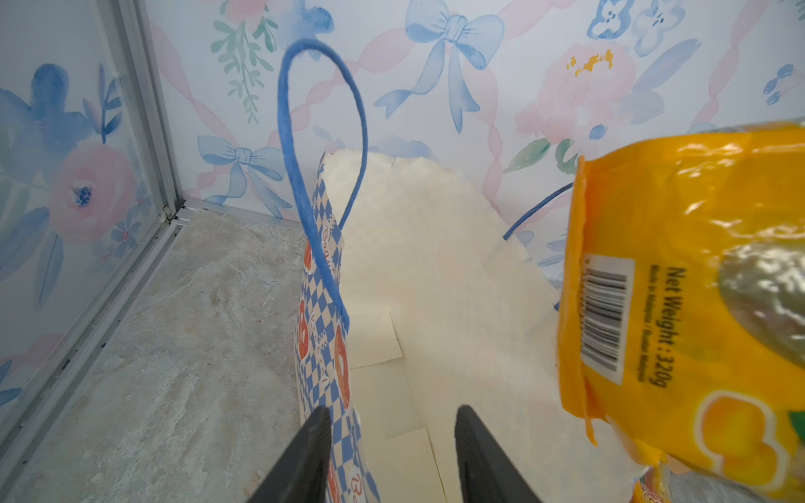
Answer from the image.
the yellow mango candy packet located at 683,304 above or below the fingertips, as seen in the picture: above
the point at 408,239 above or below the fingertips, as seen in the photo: above
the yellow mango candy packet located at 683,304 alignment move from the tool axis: right by 8.7cm, then up by 3.7cm
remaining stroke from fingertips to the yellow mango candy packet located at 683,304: 0.8cm
